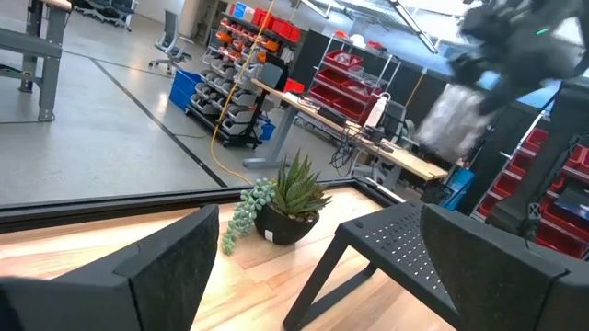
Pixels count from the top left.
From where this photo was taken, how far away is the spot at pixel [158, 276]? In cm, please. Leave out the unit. 6.7
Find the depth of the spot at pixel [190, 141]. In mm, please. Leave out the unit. 2937
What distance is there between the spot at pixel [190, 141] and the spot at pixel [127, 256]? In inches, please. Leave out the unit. 120.5
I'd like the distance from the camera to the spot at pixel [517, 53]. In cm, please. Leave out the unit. 36.7
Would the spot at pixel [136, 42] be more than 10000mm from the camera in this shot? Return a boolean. False
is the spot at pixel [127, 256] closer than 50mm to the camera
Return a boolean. False
